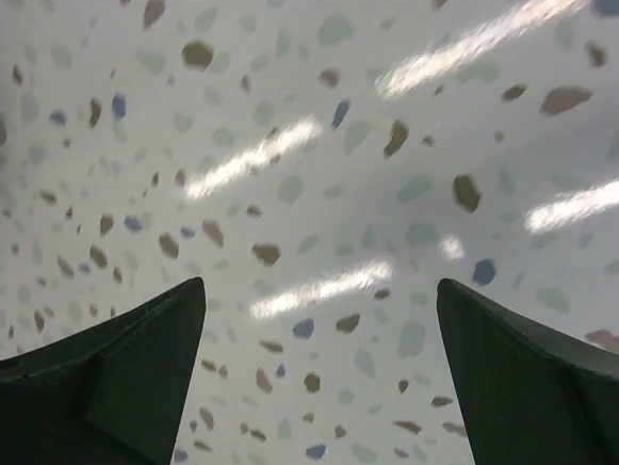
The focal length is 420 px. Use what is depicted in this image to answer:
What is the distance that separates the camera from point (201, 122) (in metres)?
0.263

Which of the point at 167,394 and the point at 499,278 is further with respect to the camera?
the point at 499,278

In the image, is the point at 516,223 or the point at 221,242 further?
the point at 221,242

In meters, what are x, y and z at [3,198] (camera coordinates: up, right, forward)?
(0.027, -0.250, 0.348)

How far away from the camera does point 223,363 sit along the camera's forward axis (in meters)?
0.315

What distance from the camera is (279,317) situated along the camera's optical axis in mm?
285

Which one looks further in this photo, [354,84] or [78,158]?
[78,158]

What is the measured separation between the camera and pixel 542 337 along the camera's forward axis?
8.9 cm

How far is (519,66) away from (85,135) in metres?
0.277

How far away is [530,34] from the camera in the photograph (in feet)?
0.622

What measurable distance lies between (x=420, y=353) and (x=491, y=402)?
0.524 feet

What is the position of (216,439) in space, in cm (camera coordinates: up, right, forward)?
(-17.0, -7.6, 34.2)

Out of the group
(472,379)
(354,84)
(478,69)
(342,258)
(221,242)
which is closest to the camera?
(472,379)

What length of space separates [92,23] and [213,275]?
7.06 inches

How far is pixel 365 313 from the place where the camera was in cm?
26.0

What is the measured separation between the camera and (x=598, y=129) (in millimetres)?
190

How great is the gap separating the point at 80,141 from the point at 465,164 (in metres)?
0.260

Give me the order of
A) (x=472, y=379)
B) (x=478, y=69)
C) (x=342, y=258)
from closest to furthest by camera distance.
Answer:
(x=472, y=379) → (x=478, y=69) → (x=342, y=258)

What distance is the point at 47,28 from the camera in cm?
28.4

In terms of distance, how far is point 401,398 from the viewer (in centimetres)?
26.9

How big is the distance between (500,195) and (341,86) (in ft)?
0.334

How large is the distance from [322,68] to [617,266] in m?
0.183

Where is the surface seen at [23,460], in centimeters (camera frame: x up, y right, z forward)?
(-3.4, -4.3, 6.3)
